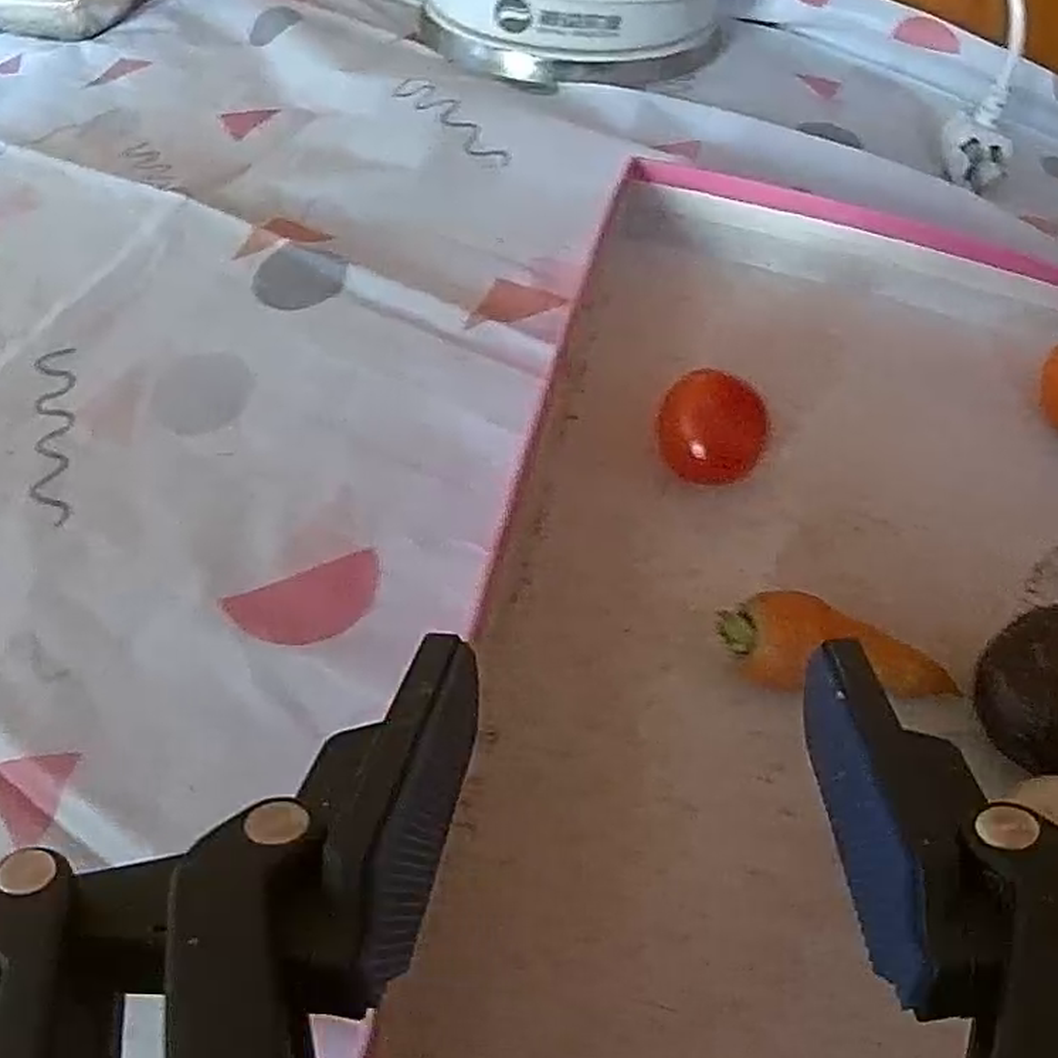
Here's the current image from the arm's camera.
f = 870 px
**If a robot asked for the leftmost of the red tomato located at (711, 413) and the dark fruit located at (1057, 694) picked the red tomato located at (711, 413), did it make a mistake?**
no

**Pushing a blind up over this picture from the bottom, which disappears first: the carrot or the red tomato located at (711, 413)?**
the carrot

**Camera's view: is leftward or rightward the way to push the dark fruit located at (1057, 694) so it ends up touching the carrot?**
leftward

